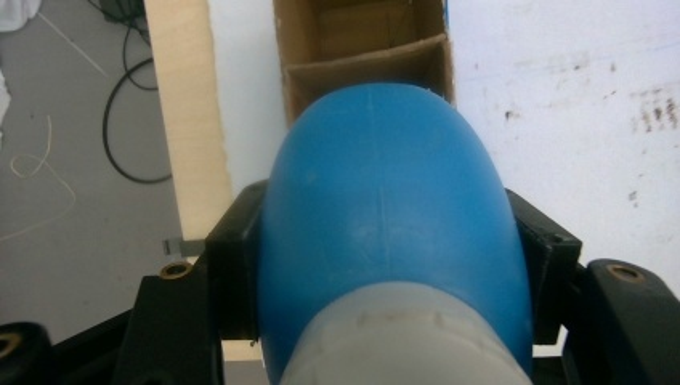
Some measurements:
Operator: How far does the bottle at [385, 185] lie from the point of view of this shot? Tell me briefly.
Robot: I'd say 70 millimetres.
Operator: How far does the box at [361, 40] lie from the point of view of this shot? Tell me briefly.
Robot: I'd say 361 millimetres.
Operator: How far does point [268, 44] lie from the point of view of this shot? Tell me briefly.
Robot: I'd say 388 millimetres.
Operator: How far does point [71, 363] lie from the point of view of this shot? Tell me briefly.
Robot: I'd say 65 millimetres.
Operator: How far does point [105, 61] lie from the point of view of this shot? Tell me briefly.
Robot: I'd say 1144 millimetres.
